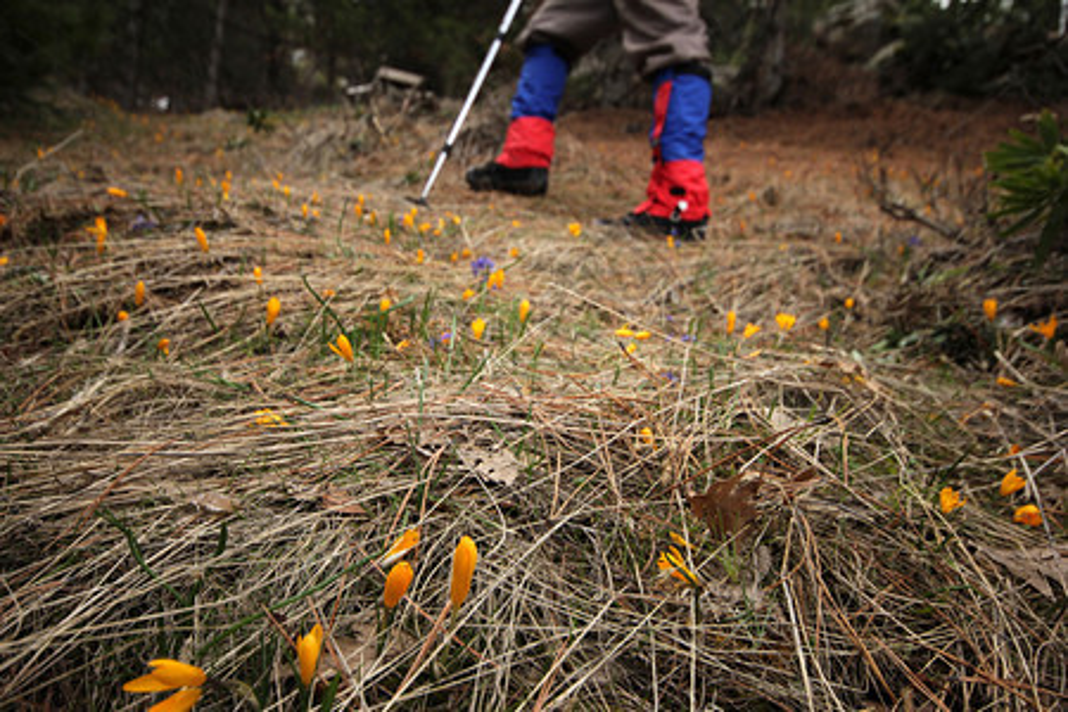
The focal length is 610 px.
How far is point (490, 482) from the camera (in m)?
0.518
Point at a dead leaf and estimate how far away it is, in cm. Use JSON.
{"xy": [727, 504], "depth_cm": 48.9}
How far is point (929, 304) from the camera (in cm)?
95.3
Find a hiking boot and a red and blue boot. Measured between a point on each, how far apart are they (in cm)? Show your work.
Hiking boot: pixel (665, 226), depth ~ 139.8 cm
Red and blue boot: pixel (677, 155), depth ~ 134.5 cm
Difference in the image plane ~ 14.6 cm
Depth difference = 139.8 - 134.5 = 5.3 cm
Straight-line distance = sqrt(difference in the image plane**2 + depth difference**2) = sqrt(14.6**2 + 5.3**2) = 15.5 cm
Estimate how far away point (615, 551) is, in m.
0.498
